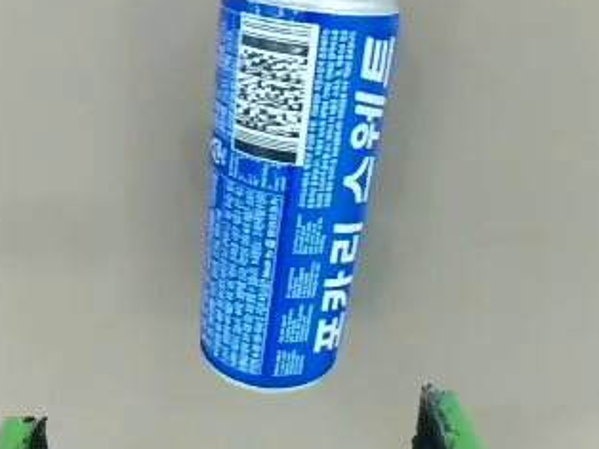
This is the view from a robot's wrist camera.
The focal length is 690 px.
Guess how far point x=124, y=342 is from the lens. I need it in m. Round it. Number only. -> 0.29
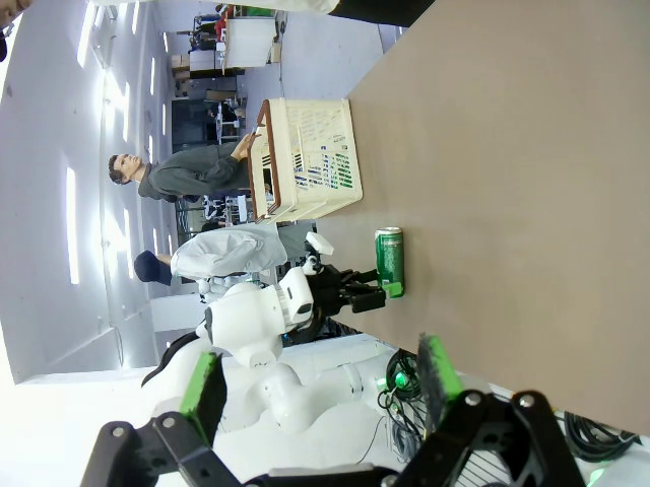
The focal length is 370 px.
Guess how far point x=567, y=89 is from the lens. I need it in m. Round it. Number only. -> 0.30
